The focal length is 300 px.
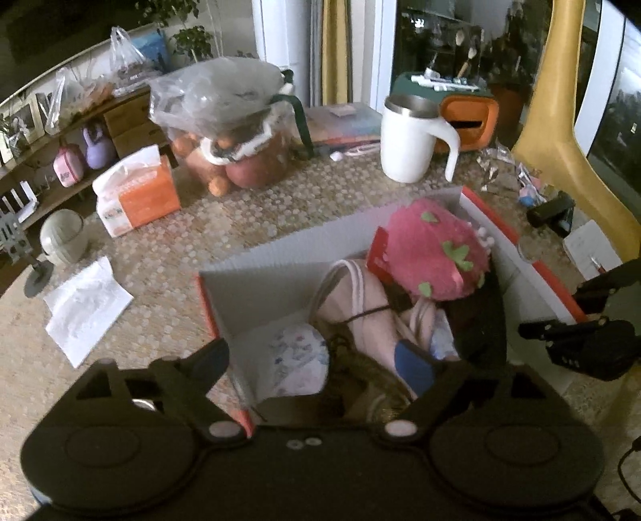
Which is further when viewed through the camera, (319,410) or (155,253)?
(155,253)

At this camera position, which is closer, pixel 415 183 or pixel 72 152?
pixel 415 183

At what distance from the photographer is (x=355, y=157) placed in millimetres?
506

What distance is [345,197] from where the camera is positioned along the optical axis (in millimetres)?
433

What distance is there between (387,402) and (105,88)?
1.669 metres

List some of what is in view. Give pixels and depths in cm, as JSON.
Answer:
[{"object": "folded pinkish-beige cloth", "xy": [352, 296], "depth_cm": 24.5}, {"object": "cardboard box", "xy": [280, 261], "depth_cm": 24.6}, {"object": "orange tissue pack", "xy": [136, 192], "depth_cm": 36.4}, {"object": "pink strawberry-style plush toy", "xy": [434, 252], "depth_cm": 21.0}]

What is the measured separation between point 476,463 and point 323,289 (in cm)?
24.2

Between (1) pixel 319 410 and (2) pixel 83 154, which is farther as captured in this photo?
(2) pixel 83 154

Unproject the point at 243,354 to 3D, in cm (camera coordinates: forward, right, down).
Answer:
(27.8, -6.9, 7.9)

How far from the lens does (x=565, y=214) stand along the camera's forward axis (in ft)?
1.284

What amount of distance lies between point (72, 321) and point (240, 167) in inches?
12.63

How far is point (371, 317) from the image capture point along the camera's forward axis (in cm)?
23.3

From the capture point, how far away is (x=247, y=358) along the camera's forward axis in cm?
27.5

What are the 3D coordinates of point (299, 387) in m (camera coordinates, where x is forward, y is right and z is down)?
(0.232, -0.012, 0.094)

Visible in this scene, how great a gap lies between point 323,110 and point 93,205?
1367 mm

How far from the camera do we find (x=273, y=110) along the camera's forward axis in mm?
374

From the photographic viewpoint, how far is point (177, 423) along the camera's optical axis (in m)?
0.057

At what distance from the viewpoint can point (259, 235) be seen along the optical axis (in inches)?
15.22
